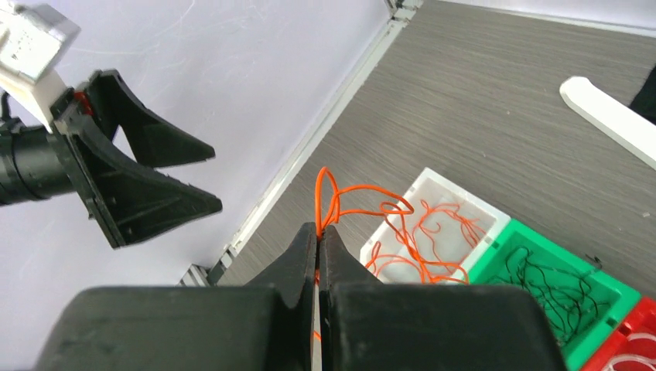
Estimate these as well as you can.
range to the spot at column 113, row 199 (centimetres)	24.1
the spot at column 169, row 250 range from camera (centimetres)	68.1
straight-line distance the spot at column 68, row 241 to the spot at column 380, row 27 (centimetres)	73.4
depth to the spot at column 68, row 241 (centimetres)	54.6
the spot at column 380, row 27 behind the spot at column 439, row 103 (depth) (centimetres)	19.3
the spot at column 220, row 53 camera depth (centimetres)	55.1
